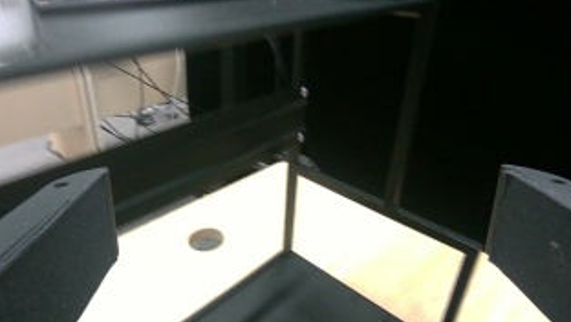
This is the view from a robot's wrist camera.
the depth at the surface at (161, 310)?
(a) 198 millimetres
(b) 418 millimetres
(b)
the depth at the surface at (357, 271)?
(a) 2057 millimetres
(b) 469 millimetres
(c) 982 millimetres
(b)
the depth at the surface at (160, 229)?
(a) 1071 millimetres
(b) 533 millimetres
(b)
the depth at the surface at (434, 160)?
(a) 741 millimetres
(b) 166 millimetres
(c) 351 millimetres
(a)
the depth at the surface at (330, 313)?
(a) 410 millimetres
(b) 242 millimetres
(a)
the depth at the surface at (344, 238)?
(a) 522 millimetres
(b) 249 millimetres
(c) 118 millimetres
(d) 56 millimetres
(a)
